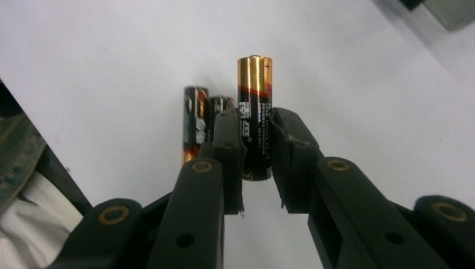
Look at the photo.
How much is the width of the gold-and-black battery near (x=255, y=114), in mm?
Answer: Looks like 12 mm.
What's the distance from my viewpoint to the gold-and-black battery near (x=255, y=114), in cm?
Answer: 9.1 cm from the camera.
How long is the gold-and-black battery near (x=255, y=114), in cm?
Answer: Around 4.8 cm long.
